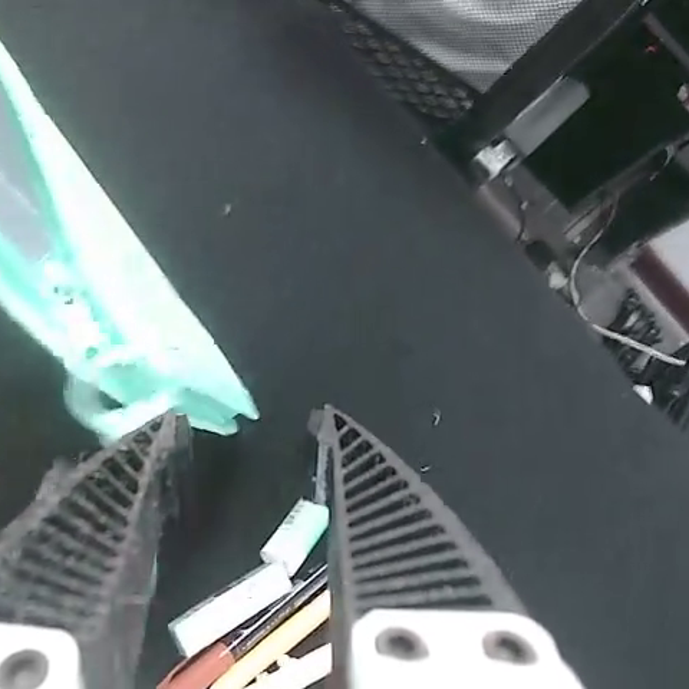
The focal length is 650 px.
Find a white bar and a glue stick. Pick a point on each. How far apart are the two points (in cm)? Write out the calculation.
White bar: pixel (228, 605), depth ≈ 31.7 cm
Glue stick: pixel (296, 534), depth ≈ 34.4 cm
Offset in the image plane ≈ 4.3 cm
Depth offset = 34.4 - 31.7 = 2.7 cm
Total distance = √(offset in the image plane² + depth offset²) = √(4.3² + 2.7²) = 5.1 cm
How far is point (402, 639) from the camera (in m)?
0.079
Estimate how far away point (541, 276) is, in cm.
47.9
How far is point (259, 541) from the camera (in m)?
0.338
